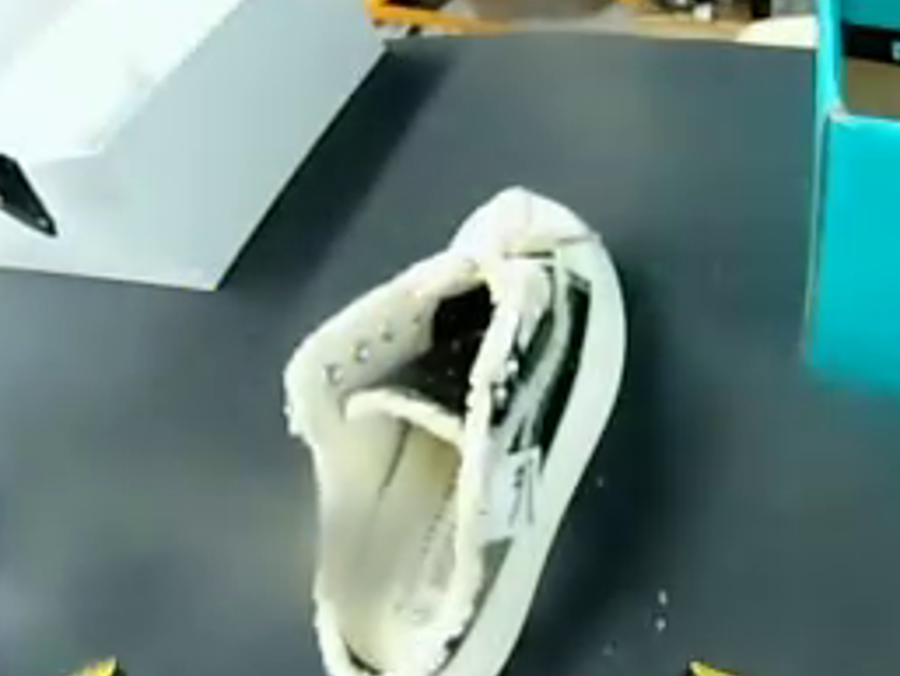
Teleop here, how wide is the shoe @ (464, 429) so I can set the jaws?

13.3 centimetres

